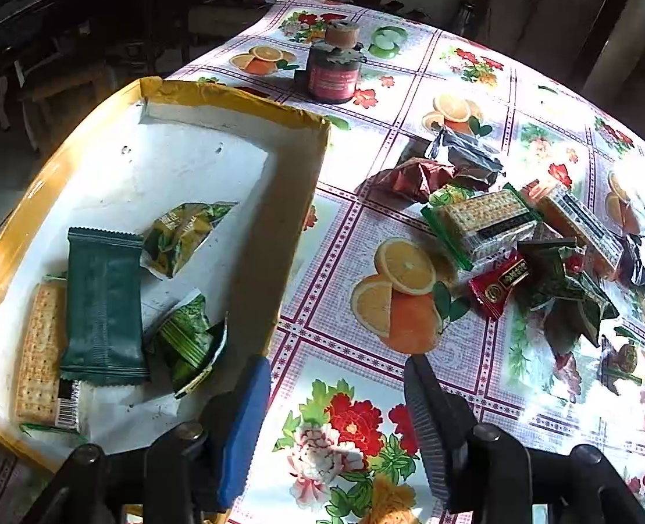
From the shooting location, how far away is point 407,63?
1.342 ft

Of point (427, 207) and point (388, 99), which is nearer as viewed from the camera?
point (427, 207)

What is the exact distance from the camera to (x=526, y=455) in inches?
2.41

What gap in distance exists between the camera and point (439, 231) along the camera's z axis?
10.28 inches

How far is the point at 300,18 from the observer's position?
463 mm

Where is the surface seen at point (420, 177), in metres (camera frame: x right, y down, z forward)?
(0.075, -0.066, 0.264)

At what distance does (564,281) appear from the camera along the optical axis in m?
0.223

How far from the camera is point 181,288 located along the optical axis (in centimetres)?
21.4

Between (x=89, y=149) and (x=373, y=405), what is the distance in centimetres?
27.7

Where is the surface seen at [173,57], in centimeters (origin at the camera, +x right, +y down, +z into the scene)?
(-71.7, -97.7, 139.5)

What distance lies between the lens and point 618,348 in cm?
23.0

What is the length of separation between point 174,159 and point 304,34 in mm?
320

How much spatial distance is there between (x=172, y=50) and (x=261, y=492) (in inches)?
69.16

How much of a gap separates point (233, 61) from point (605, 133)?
1.709 feet

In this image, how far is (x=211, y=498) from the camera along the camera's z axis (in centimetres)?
6.2

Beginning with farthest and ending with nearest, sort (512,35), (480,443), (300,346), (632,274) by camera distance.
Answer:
(512,35)
(632,274)
(300,346)
(480,443)

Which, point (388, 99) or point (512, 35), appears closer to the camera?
point (388, 99)

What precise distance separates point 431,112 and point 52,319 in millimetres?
406

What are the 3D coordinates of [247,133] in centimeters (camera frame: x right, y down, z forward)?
(-6.6, -11.3, 29.6)

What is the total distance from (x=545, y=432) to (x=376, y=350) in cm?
13.4

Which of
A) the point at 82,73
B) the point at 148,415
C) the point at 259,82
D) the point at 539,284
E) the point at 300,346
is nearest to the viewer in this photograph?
the point at 148,415

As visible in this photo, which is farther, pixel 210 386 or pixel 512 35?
pixel 512 35

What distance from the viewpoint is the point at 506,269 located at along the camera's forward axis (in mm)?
238
